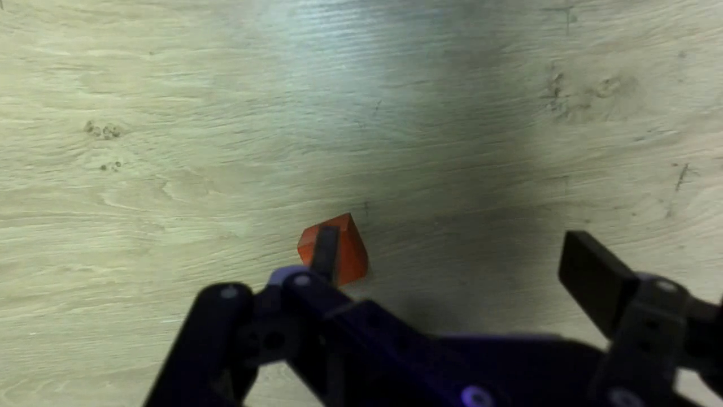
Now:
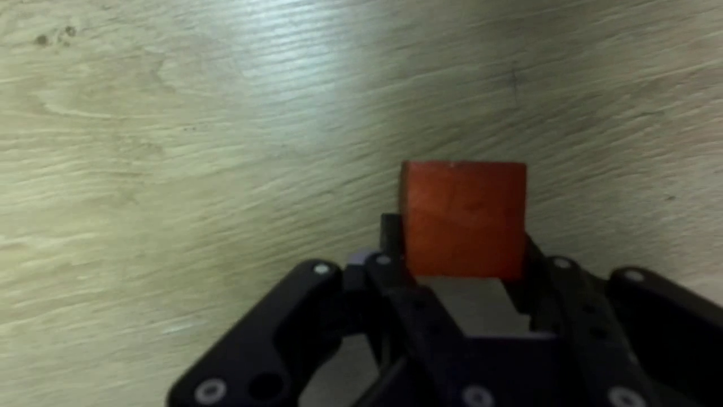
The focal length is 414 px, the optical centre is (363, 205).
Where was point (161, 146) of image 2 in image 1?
[163, 226]
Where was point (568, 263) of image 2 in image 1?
on the gripper
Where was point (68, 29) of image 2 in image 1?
[116, 163]
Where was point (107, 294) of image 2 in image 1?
[132, 299]
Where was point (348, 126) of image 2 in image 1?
[266, 225]
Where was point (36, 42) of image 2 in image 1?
[100, 168]
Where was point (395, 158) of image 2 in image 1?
[293, 245]
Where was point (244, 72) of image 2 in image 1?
[209, 192]
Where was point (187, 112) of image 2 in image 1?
[178, 210]
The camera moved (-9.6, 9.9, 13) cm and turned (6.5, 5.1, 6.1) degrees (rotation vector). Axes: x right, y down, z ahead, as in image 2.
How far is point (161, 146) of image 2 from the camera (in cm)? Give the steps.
Match in image 1: (163, 226)
Lens distortion: small
With the camera's turn undone = (163, 226) rotated by (-6.5, -5.1, -6.1) degrees = (118, 300)
Shift in y = 300 - 146 = 154 px
Pixels from centre = 300 - 205 = 95 px
Depth = (focal length * move down - pixels from centre * move ahead) / shift = (414 * 9.9 - 95 * 13) / 154 = (4098.6 - 1235) / 154 = 2863.6 / 154 = 18.6 cm
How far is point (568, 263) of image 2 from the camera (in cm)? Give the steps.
Match in image 1: it moves with the camera, so can't triangulate
Estimated depth: about 12.7 cm
